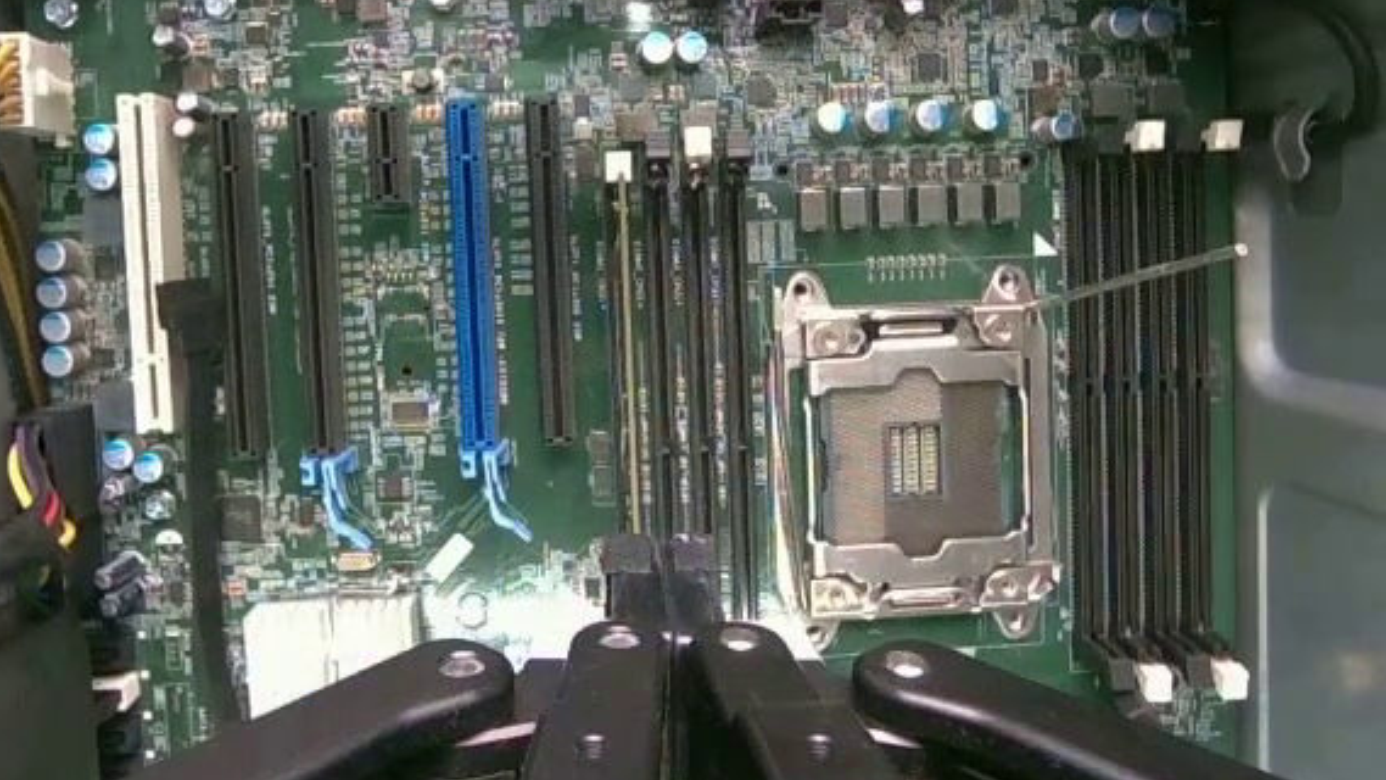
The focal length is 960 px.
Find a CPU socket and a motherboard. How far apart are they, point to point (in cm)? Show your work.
CPU socket: pixel (921, 400), depth ~ 25.7 cm
Motherboard: pixel (468, 262), depth ~ 25.0 cm
Difference in the image plane ~ 12.6 cm
Depth difference = 25.7 - 25.0 = 0.7 cm
Straight-line distance = sqrt(difference in the image plane**2 + depth difference**2) = sqrt(12.6**2 + 0.7**2) = 12.6 cm
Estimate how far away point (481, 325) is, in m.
0.246
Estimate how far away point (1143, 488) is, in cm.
26.2
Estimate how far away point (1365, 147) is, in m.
0.222
